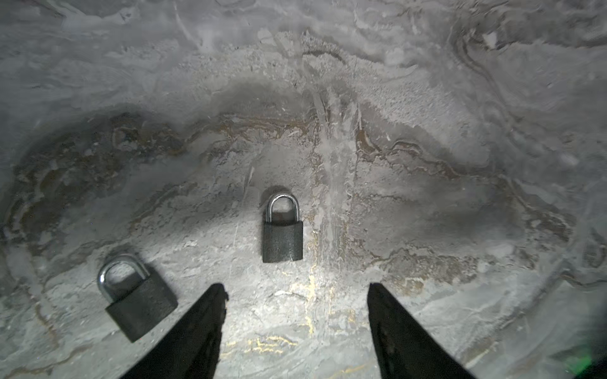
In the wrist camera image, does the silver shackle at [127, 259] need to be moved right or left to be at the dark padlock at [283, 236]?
Right
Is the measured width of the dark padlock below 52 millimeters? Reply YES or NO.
YES
